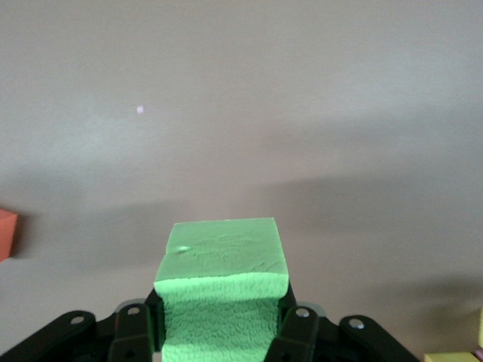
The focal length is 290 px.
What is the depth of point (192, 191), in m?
0.353
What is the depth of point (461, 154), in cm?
35.6
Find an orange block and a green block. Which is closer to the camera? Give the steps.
Orange block: at (7, 218), depth ≈ 33.8 cm
Green block: at (222, 280), depth ≈ 13.2 cm
Comparison: 13.2 < 33.8
Closer: green block
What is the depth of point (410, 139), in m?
0.351
